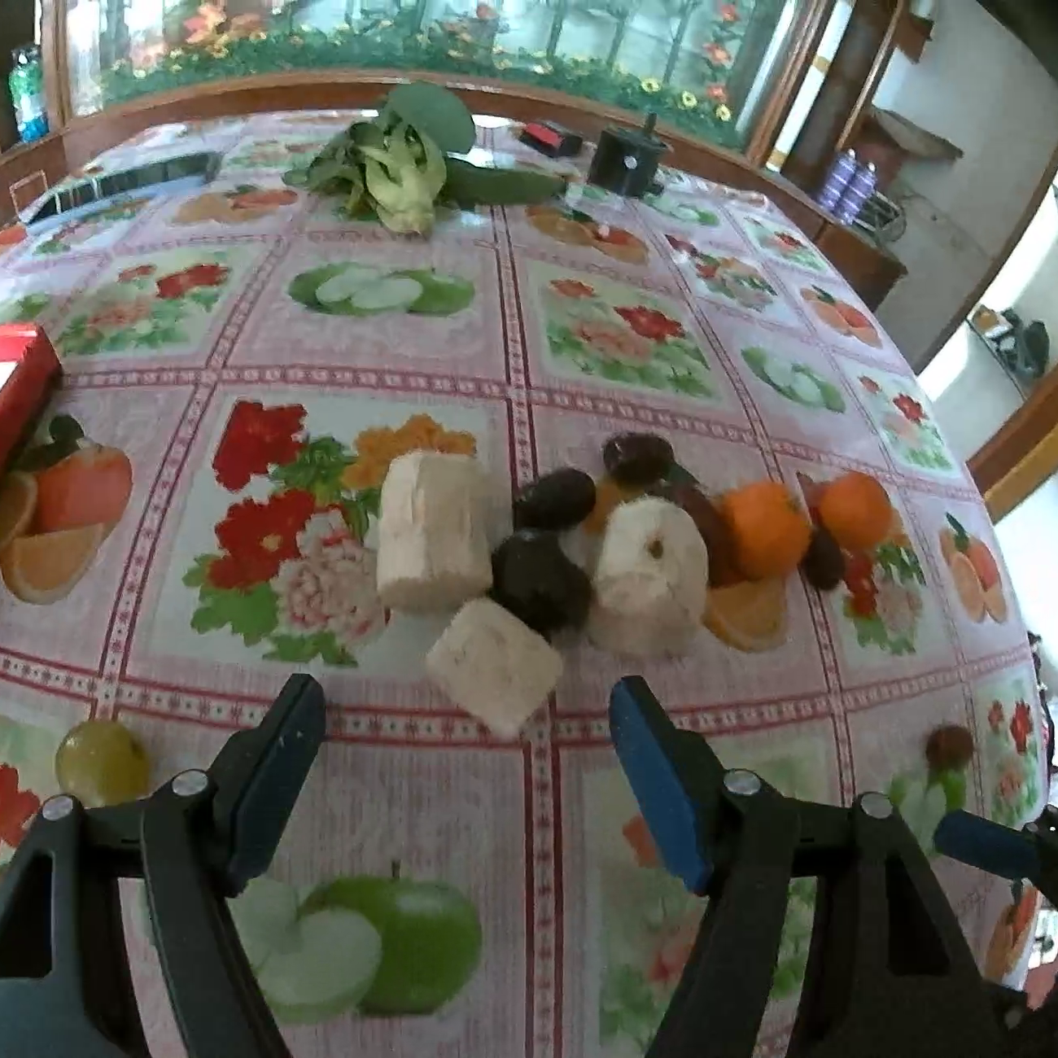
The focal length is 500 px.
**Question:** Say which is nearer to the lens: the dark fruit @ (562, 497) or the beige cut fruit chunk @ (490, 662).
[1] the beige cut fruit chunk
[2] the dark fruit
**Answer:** 1

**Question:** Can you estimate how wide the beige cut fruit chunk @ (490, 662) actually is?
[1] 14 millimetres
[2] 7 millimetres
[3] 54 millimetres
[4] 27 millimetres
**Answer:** 4

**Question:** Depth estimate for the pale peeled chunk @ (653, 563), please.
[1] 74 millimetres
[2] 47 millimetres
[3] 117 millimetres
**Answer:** 3

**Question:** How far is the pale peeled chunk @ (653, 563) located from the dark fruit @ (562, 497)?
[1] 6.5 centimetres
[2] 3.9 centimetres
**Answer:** 2

